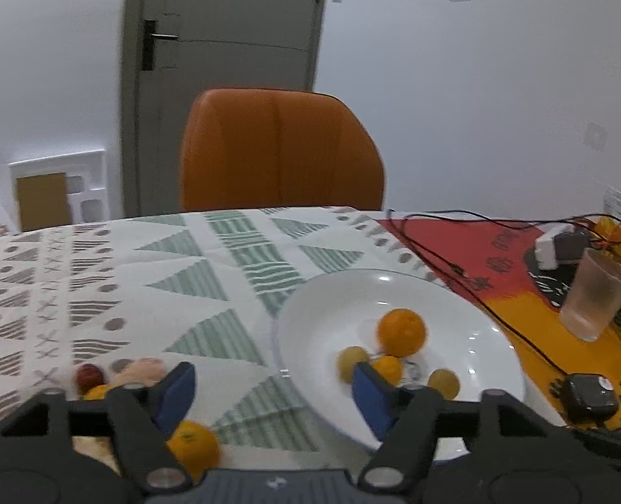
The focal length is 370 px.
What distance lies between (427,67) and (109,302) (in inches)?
44.53

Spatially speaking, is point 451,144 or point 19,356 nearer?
point 19,356

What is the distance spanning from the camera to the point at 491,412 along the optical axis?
0.081 m

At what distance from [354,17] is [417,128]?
0.620 m

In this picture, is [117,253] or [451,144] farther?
[451,144]

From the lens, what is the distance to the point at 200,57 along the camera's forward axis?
1.413 m

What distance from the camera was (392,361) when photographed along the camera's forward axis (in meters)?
0.267

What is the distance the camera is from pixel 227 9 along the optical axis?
1.347m

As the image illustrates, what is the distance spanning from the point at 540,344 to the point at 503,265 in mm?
191

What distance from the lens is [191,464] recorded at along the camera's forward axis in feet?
0.565

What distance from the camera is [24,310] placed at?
0.882 ft

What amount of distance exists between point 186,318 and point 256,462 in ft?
0.476

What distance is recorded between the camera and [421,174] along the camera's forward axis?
3.799 ft

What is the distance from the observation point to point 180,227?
1.496 feet

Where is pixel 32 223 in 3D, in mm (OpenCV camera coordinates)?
(-1230, -154, 1318)

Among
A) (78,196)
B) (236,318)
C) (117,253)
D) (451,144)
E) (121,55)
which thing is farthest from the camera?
(78,196)

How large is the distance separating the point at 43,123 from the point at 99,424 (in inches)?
65.99

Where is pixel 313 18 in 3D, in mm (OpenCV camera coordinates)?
(39, -1119, 1527)

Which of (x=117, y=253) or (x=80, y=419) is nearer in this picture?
(x=80, y=419)

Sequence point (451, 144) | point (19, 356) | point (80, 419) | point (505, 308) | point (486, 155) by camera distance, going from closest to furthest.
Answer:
point (80, 419)
point (19, 356)
point (505, 308)
point (486, 155)
point (451, 144)

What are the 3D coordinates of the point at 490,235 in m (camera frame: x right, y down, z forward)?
(0.334, -0.035, 0.634)

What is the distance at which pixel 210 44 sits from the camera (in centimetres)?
139.9

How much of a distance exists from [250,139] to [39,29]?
122.2 cm
